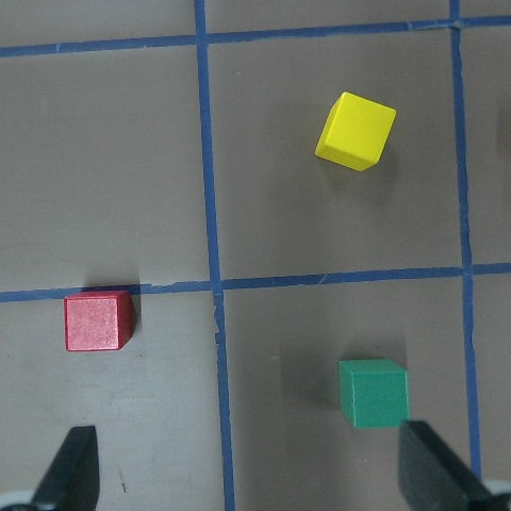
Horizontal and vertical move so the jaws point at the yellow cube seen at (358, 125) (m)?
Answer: It needs 0.117 metres right and 0.141 metres up.
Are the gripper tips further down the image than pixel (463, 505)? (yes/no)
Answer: No.
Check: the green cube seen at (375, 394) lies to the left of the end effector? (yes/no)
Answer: No
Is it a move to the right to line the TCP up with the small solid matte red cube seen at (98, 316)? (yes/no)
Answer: No
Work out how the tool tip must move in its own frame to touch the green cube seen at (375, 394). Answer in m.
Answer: In the end effector's own frame, reaching the green cube seen at (375, 394) takes a move of 0.132 metres right, 0.091 metres down and 0.261 metres forward.
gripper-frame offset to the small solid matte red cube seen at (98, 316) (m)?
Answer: Go 0.108 metres left, 0.025 metres down and 0.268 metres forward.
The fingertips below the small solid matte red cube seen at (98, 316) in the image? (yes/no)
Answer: Yes.
